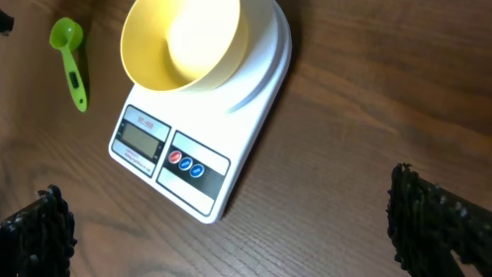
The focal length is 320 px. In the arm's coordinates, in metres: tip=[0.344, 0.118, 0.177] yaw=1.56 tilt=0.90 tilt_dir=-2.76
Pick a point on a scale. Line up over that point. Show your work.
Scale: at (184, 134)
Where the gripper would land: (323, 224)
Offset right in the image ≈ -0.117 m
Offset up in the image ≈ 0.080 m
Image right, in the arm's axes = (cos(yaw), sin(yaw)) = (cos(1.56), sin(1.56)) = (0.011, 1.000)
Image up, in the arm's axes = (-sin(yaw), cos(yaw)) = (-1.000, 0.011)
Move = offset right × image right + offset up × image up = -0.117 × (0.011, 1.000) + 0.080 × (-1.000, 0.011) = (-0.081, -0.116) m
Goal = tip + move = (0.344, 0.118) + (-0.081, -0.116) = (0.263, 0.002) m
Length of the move = √((-0.081)² + (-0.116)²) = 0.141 m
Lined up before moving (within 0.02 m)? 0.141 ≥ 0.02, so no
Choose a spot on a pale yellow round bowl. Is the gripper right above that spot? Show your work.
Pale yellow round bowl: at (184, 33)
Where the gripper would land: (323, 224)
Offset right in the image ≈ -0.105 m
Offset up in the image ≈ 0.173 m
Image right, in the arm's axes = (cos(yaw), sin(yaw)) = (cos(1.56), sin(1.56)) = (0.011, 1.000)
Image up, in the arm's axes = (-sin(yaw), cos(yaw)) = (-1.000, 0.011)
Move = offset right × image right + offset up × image up = -0.105 × (0.011, 1.000) + 0.173 × (-1.000, 0.011) = (-0.174, -0.103) m
Goal = tip + move = (0.344, 0.118) + (-0.174, -0.103) = (0.170, 0.015) m
Length of the move = √((-0.174)² + (-0.103)²) = 0.202 m
Lined up (within 0.02 m)? 0.202 ≥ 0.02, so no
